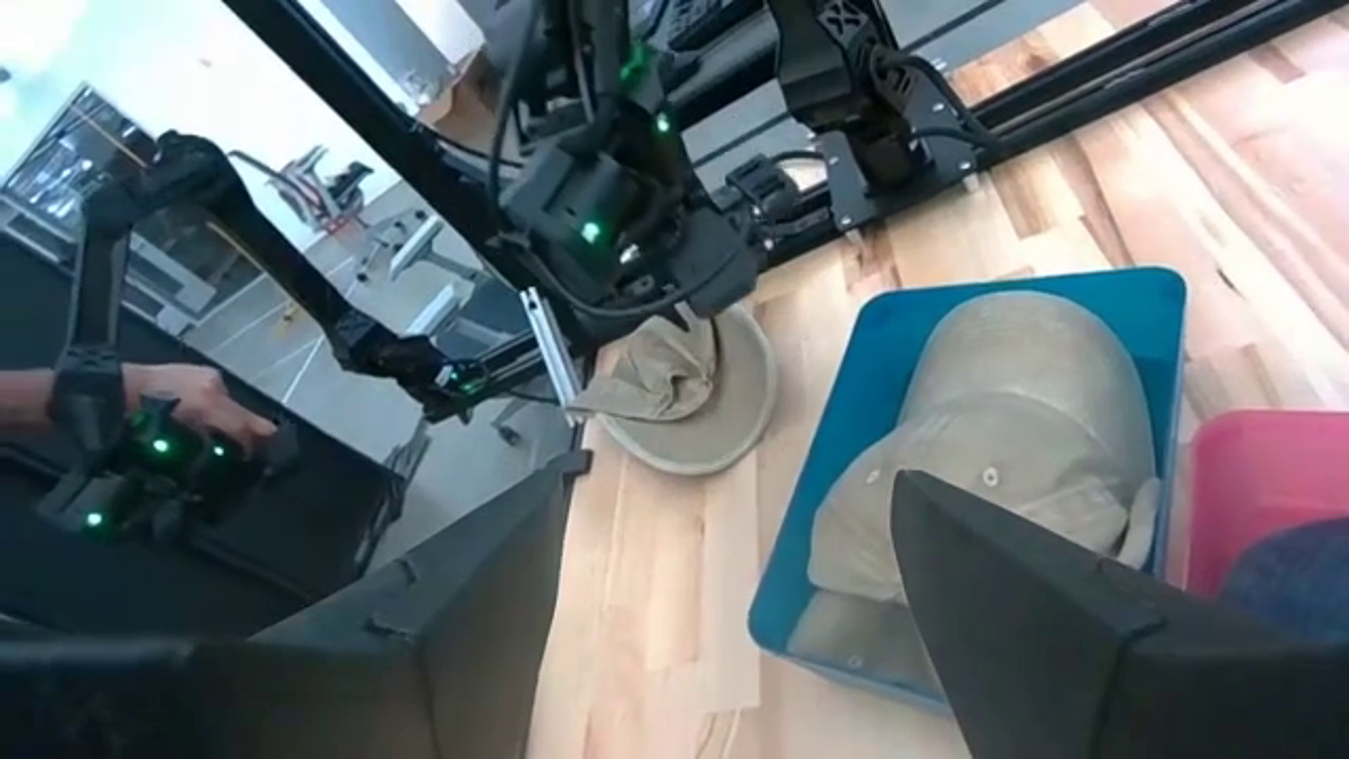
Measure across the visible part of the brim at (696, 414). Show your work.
True size ≈ 13.9 cm
Edges: (643, 460), (770, 352)
Apparent size = √((770 − 643)² + (460 − 352)²) = 167 px
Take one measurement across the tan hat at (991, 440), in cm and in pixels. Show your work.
True size ≈ 14.9 cm
Edges: (852, 463), (1147, 415)
Apparent size = √((1147 − 852)² + (463 − 415)²) = 299 px
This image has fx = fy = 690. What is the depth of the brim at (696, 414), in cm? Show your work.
Distance from the camera = focal length × true size / apparent size = 690 × 13.9 / 167 = 57.4 cm
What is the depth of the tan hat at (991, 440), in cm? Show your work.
Distance from the camera = focal length × true size / apparent size = 690 × 14.9 / 299 = 34.4 cm
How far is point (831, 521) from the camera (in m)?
0.38
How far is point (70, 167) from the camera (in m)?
4.47
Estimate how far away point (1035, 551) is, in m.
0.08
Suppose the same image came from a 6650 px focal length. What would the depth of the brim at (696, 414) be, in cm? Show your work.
Distance from the camera = focal length × true size / apparent size = 6650 × 13.9 / 167 = 553.5 cm
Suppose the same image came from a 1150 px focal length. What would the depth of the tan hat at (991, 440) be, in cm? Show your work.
Distance from the camera = focal length × true size / apparent size = 1150 × 14.9 / 299 = 57.3 cm
